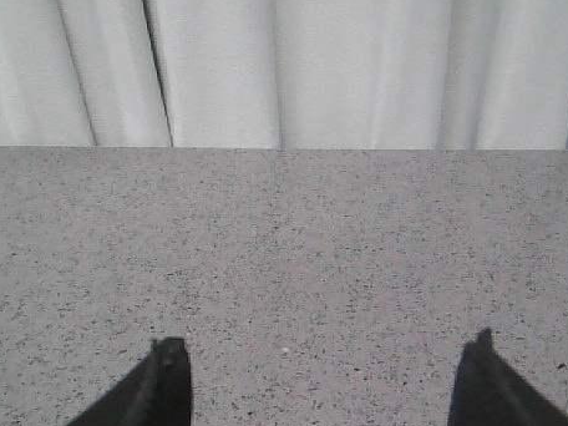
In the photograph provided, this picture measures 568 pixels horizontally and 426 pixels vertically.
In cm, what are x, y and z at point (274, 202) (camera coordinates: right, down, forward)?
(-0.8, -0.9, 53.7)

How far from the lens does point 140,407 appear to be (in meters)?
0.09

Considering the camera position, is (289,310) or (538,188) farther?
(538,188)

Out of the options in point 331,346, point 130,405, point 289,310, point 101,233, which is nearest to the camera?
point 130,405

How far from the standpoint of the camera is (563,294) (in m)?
0.45

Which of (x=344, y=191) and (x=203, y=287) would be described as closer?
(x=203, y=287)

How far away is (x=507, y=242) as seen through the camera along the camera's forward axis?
0.49 metres

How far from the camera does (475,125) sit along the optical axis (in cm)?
61.0

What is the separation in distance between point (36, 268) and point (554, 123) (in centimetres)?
48.7

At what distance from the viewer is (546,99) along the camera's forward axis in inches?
22.86

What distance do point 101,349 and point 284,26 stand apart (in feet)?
1.06

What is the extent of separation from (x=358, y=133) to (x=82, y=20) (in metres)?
0.27

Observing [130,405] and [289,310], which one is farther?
[289,310]

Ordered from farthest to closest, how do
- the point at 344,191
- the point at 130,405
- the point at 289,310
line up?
the point at 344,191
the point at 289,310
the point at 130,405

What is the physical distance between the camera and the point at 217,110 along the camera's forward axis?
58.3cm

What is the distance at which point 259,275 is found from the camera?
1.517ft

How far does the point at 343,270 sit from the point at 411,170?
0.16m

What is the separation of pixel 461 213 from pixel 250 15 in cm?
24.9

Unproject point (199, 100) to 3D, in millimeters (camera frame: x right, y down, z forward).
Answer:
(-78, -105, 576)

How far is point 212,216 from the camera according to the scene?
1.710 feet

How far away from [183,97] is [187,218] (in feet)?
0.41

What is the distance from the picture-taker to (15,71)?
563 millimetres

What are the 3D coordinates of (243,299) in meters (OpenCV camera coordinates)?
(-0.029, 0.062, 0.444)
